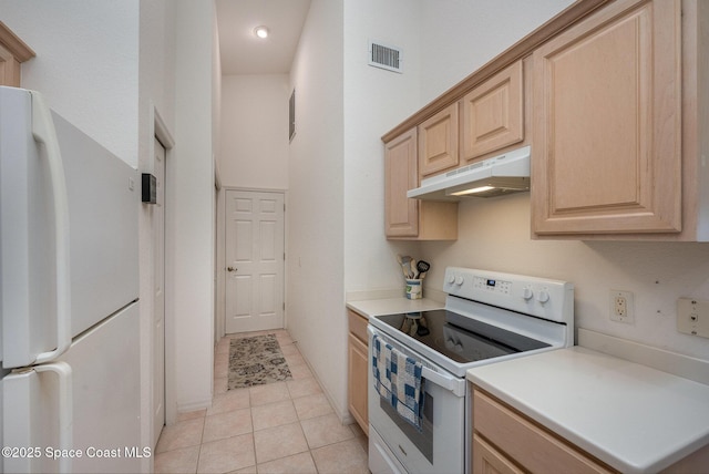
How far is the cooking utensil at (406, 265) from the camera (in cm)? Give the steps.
Endpoints: (406, 255), (406, 278)
Real size ≈ 18.3 cm
Size in the image = 278 - 255 = 23 px
Focal length ≈ 300 px
Depth = focal length × real size / size in the image = 300 × 18.3 / 23 = 238.7 cm
